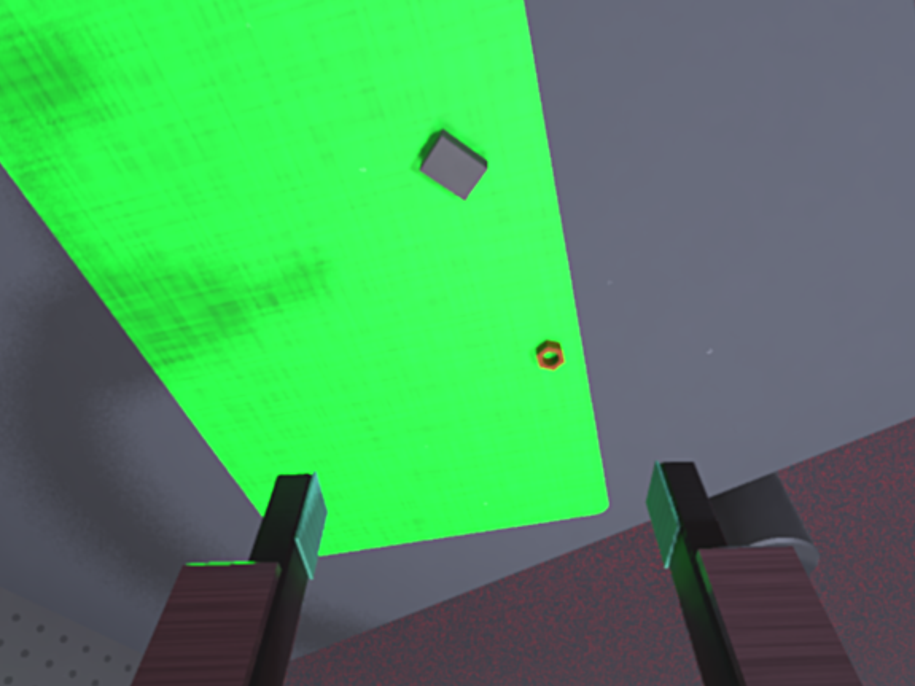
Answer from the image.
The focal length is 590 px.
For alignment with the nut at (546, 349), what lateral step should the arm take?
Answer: 4.8 cm to the right
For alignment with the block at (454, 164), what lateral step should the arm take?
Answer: 1.3 cm to the left
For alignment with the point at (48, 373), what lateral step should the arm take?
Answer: 32.6 cm to the left
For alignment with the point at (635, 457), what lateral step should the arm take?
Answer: 13.4 cm to the right
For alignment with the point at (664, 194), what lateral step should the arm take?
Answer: 11.5 cm to the right
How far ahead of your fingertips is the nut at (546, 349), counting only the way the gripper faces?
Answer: 24.3 cm
